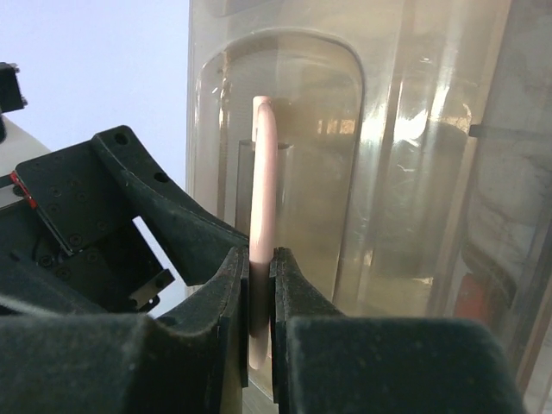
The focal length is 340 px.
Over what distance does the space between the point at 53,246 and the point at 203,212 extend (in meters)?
0.079

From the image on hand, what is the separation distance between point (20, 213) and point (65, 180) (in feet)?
0.084

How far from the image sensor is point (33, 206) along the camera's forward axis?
0.166 m

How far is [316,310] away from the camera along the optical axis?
0.258 feet

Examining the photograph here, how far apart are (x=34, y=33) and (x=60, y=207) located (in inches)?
23.79

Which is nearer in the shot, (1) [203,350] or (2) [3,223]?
(1) [203,350]

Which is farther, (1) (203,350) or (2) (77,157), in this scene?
(2) (77,157)

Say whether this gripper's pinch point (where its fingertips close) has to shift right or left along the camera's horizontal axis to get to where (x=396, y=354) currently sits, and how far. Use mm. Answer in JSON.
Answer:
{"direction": "right", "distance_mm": 17}

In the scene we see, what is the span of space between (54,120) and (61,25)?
6.63 inches

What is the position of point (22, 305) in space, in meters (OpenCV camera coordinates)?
(-0.089, 0.034, 0.116)

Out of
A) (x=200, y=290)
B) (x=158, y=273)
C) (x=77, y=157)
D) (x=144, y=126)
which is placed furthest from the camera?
(x=144, y=126)

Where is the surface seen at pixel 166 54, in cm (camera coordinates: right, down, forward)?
(-23.3, -31.9, 69.6)

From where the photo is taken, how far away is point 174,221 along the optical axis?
17.4cm

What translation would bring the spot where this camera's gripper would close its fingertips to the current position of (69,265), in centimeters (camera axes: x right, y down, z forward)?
(-9.9, 0.9, 1.9)

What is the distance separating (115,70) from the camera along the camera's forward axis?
656 mm

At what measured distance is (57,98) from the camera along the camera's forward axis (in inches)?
24.42

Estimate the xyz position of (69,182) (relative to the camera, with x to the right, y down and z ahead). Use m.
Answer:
(-0.110, -0.014, 0.176)

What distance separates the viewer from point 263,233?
0.407 ft

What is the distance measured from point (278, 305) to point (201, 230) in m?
0.089

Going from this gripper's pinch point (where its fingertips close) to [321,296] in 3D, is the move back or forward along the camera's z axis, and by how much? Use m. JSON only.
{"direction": "back", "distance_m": 0.061}

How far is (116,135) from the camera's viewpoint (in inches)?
7.52

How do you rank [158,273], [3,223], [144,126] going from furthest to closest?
1. [144,126]
2. [158,273]
3. [3,223]

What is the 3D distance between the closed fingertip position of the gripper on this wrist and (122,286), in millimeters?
90

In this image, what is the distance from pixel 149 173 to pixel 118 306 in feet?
0.240

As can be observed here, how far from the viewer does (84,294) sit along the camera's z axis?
169mm

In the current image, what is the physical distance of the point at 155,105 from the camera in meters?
0.706

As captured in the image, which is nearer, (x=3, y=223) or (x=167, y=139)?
(x=3, y=223)
